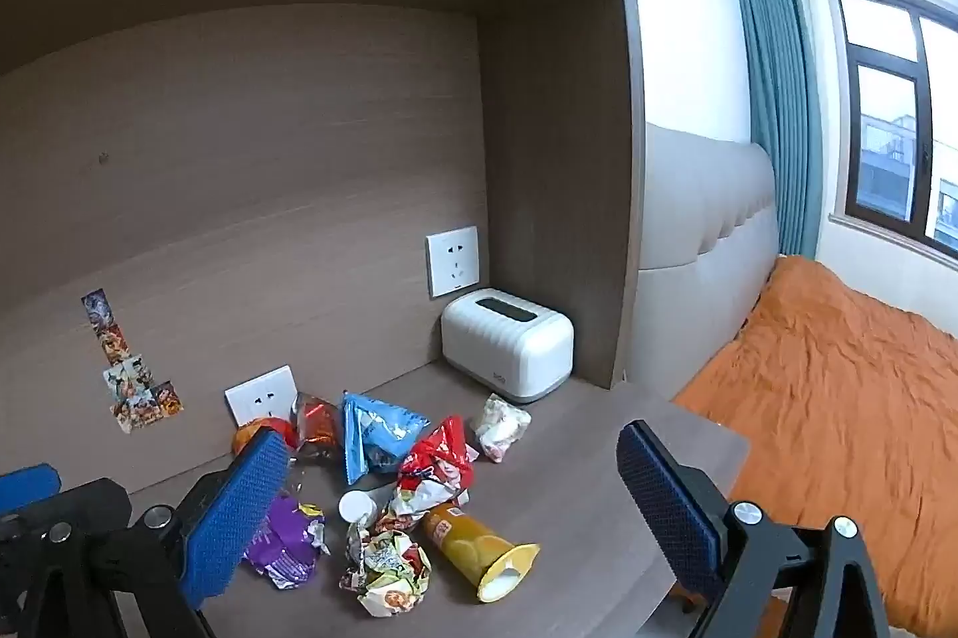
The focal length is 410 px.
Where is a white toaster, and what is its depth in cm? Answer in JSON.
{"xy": [505, 341], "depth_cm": 47.9}
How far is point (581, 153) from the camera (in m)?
0.421
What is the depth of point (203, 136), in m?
0.313
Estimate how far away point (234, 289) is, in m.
0.385
